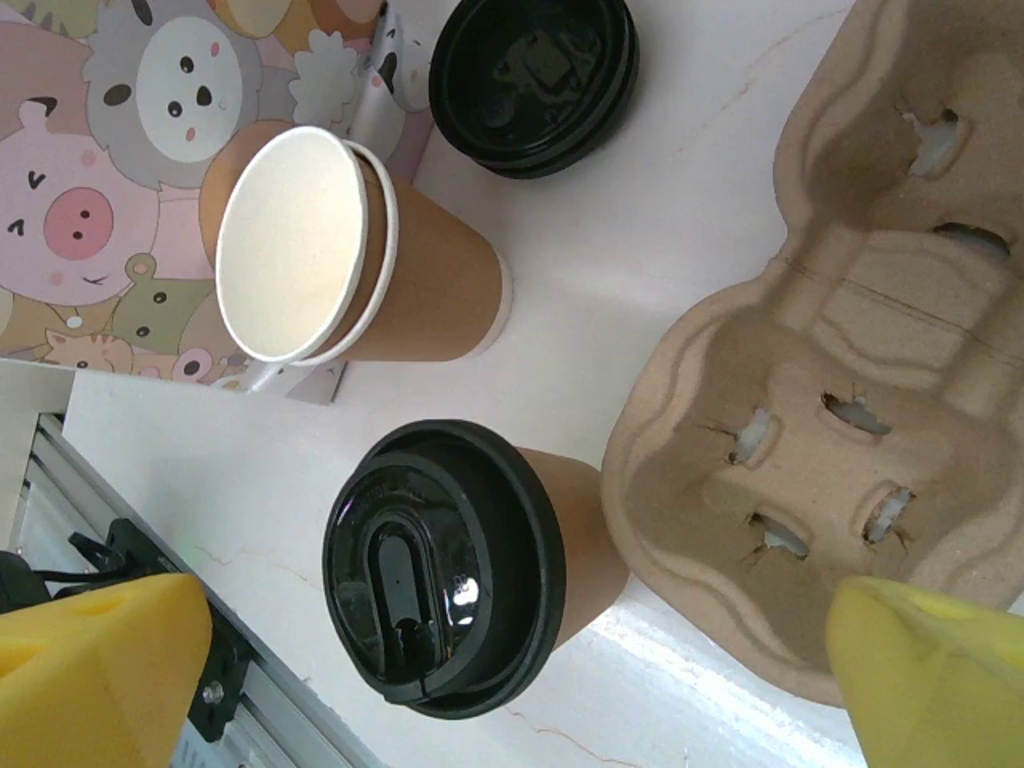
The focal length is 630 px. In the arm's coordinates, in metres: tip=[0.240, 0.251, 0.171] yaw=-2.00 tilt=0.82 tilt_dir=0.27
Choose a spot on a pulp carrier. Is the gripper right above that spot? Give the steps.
Pulp carrier: at (832, 368)
Spot straight below the gripper: (757, 532)
Gap right in the picture ≈ 0.028 m
Gap up in the picture ≈ 0.050 m
Picture right, in the arm's axes = (cos(yaw), sin(yaw)) = (cos(-2.00), sin(-2.00)) = (-0.416, -0.909)
Picture up, in the arm's axes = (-sin(yaw), cos(yaw)) = (0.909, -0.416)
Move = gap right × picture right + gap up × picture up = 0.028 × (-0.416, -0.909) + 0.050 × (0.909, -0.416) = (0.034, -0.046) m
Goal = tip + move = (0.240, 0.251) + (0.034, -0.046) = (0.274, 0.205) m
Length of the move = √(0.034² + (-0.046)²) = 0.057 m
Lined up (within 0.02 m)? 0.057 ≥ 0.02, so no
